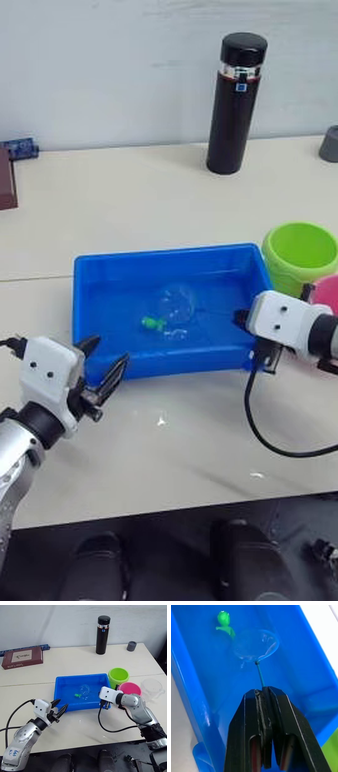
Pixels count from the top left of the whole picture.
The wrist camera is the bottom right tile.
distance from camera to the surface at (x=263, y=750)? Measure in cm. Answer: It's about 6.2 cm away.
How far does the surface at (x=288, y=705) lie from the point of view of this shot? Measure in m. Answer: Looks like 0.068 m.
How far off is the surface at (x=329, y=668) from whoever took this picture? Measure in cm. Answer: 20.1 cm.
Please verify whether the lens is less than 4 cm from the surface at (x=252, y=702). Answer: no
